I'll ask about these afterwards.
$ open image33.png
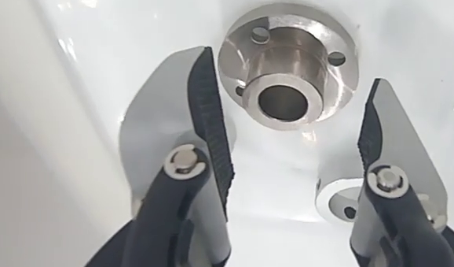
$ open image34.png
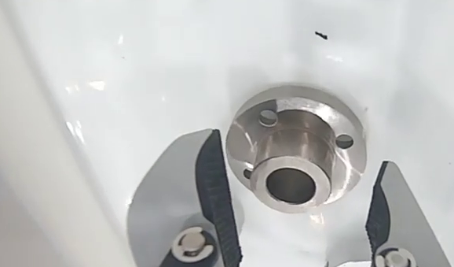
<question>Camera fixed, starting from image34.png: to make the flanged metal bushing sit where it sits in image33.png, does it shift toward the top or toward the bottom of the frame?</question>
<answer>Toward the top</answer>
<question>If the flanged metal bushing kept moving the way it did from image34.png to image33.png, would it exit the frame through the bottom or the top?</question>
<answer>The top</answer>
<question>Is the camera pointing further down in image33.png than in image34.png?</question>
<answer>Yes</answer>
